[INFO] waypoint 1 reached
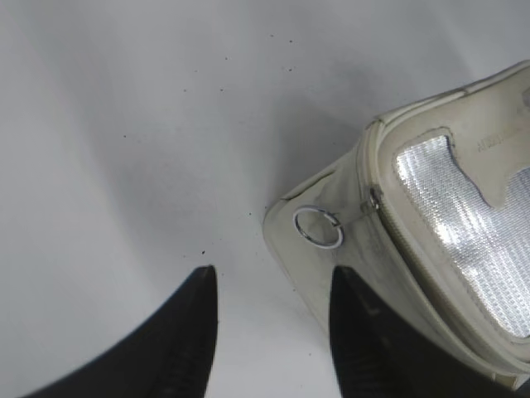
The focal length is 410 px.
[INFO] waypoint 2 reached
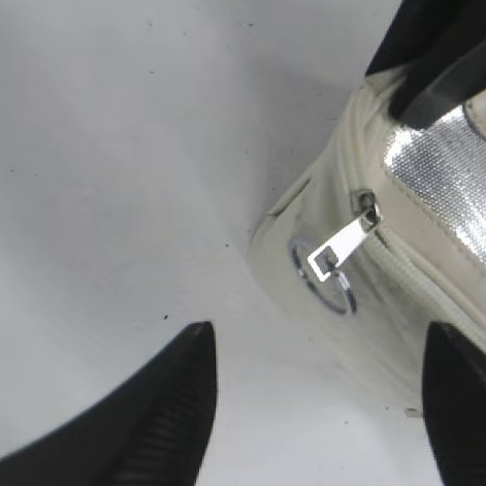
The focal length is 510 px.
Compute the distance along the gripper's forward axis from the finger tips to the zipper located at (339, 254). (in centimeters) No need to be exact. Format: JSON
{"answer_cm": 4}
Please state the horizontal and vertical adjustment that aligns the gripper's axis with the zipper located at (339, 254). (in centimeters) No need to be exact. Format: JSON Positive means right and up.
{"right_cm": 1, "up_cm": 1}
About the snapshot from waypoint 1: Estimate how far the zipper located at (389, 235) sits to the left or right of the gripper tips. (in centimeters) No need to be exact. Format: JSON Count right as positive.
{"right_cm": 5}
